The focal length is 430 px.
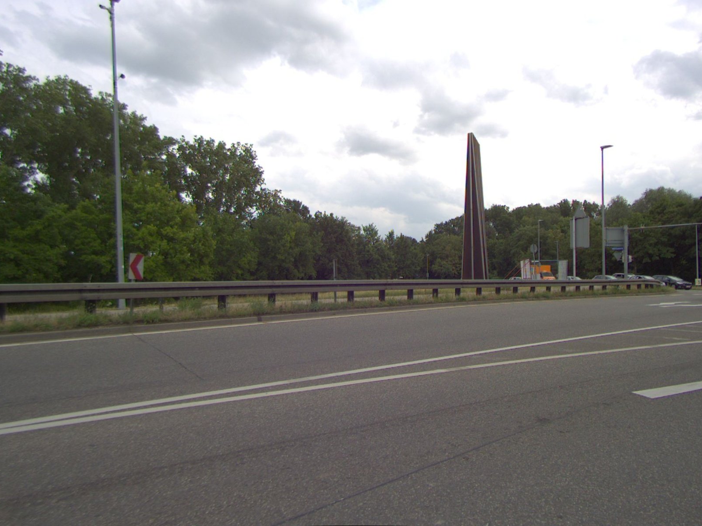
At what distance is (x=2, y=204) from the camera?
127 feet

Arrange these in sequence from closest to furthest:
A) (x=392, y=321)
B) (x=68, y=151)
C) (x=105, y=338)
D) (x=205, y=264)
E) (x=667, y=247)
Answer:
(x=105, y=338)
(x=392, y=321)
(x=205, y=264)
(x=68, y=151)
(x=667, y=247)

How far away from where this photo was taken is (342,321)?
9.54 meters

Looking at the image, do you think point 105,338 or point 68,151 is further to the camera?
point 68,151

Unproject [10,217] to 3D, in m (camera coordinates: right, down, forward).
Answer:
(-29.87, -3.86, 38.55)

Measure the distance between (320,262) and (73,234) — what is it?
3874 cm

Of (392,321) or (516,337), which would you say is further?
(392,321)

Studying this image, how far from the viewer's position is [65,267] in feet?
153

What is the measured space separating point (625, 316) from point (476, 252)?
76.8ft

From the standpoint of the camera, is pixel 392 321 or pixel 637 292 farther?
pixel 637 292

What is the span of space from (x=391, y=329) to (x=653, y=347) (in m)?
4.78

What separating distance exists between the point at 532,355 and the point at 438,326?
9.27ft

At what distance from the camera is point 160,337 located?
7.03 metres

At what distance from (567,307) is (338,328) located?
9919mm

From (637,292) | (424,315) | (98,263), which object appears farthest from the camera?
(98,263)

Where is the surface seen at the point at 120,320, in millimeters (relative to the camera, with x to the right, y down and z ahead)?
(-4222, 1016, 7994)

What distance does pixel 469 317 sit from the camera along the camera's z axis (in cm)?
1102

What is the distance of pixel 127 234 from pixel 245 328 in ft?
143

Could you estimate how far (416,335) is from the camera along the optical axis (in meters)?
8.12

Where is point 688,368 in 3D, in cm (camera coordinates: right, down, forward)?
(481, 145, 604)

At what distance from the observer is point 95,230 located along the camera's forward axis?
46.0m

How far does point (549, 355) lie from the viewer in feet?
21.5

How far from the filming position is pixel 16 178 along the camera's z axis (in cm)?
3717
